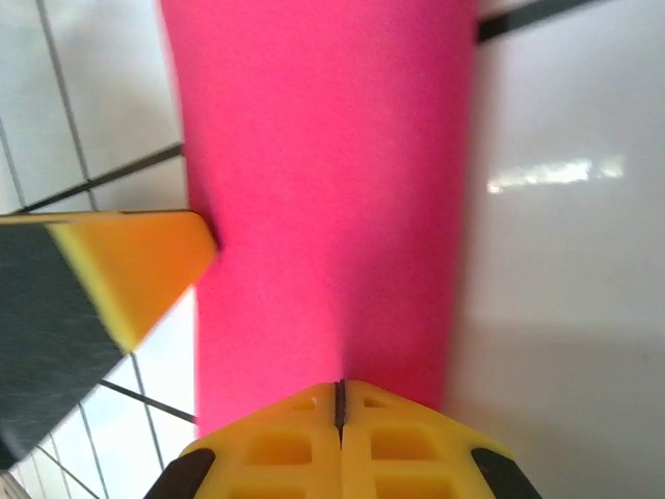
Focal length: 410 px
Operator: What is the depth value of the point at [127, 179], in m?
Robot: 0.152
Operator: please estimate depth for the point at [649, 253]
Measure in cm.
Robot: 5.9
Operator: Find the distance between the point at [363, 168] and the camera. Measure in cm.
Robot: 7.8
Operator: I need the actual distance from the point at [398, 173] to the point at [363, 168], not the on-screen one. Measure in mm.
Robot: 7
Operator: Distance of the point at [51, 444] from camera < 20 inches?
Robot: yep
